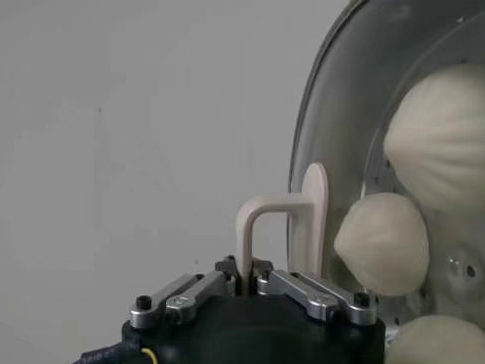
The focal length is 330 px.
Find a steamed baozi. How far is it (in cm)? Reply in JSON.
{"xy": [380, 243], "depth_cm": 22.8}
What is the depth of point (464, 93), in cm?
16.4
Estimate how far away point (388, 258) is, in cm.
22.5
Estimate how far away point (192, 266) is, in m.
0.513
